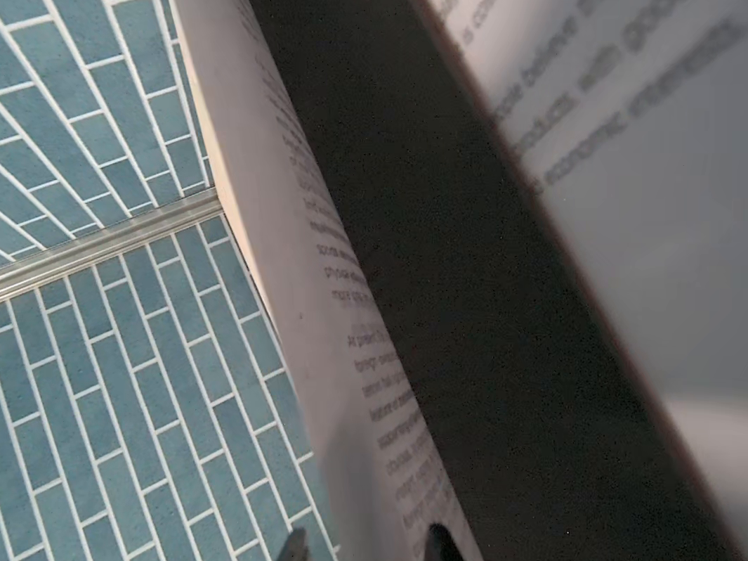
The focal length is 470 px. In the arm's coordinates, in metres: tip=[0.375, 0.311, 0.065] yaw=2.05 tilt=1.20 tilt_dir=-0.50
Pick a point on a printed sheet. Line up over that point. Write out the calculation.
Printed sheet: pixel (698, 57)
Spot straight below the gripper: (538, 445)
Error right in the picture ≈ -0.018 m (measured parallel to the ground, though from here the point appears right of the landing spot)
Error up in the picture ≈ 0.078 m
Picture right, in the arm's axes = (cos(yaw), sin(yaw)) = (cos(2.05), sin(2.05)) = (-0.461, 0.887)
Picture up, in the arm's axes = (-sin(yaw), cos(yaw)) = (-0.887, -0.461)
Move = error right × picture right + error up × picture up = -0.018 × (-0.461, 0.887) + 0.078 × (-0.887, -0.461) = (-0.061, -0.052) m
New position = tip + move = (0.375, 0.311) + (-0.061, -0.052) = (0.314, 0.259) m
Length of the move = √((-0.061)² + (-0.052)²) = 0.080 m
Already lined up (within 0.02 m)? 0.080 ≥ 0.02, so no
